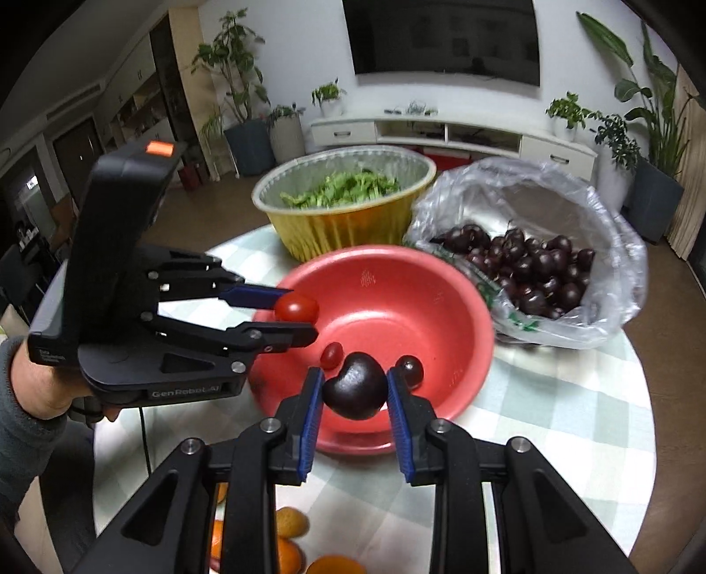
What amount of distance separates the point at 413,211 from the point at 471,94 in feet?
6.12

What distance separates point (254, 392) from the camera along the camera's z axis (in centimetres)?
17.6

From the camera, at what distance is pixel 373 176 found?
0.37m

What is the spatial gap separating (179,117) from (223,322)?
10.659ft

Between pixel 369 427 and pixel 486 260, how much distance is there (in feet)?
0.72

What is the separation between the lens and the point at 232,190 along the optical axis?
2049 millimetres

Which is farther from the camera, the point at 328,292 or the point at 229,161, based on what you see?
the point at 229,161

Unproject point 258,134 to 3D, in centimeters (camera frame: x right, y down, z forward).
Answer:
(-79.9, -145.9, 184.3)

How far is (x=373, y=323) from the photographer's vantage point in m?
0.27

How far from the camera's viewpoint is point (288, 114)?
166.7 centimetres

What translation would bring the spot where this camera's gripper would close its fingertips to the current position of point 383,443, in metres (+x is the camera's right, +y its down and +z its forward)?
(0.016, 0.042, 0.012)

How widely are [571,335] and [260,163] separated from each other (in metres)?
2.51

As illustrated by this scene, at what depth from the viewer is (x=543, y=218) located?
0.814ft

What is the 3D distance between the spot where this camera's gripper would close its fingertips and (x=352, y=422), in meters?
0.08

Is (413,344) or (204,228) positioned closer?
(413,344)

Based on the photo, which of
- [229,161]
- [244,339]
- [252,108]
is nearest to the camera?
[244,339]

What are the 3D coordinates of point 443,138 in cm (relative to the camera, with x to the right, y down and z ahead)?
(60.2, -112.5, 148.6)

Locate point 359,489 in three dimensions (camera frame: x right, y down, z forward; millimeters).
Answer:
(4, 135, 168)

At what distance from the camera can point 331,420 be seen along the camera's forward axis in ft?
0.62

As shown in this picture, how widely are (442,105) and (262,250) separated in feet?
6.18

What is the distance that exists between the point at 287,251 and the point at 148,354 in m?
0.31

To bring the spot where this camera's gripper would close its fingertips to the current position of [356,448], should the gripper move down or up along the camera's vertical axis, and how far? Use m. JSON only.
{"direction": "down", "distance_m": 0.045}

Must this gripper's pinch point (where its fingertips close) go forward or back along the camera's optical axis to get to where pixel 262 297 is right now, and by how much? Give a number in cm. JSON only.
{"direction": "forward", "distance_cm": 5.7}

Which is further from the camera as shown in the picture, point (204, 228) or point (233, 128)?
point (233, 128)

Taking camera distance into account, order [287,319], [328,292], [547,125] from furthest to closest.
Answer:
[547,125]
[328,292]
[287,319]

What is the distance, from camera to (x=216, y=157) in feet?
7.45

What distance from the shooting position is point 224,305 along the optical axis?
324 mm
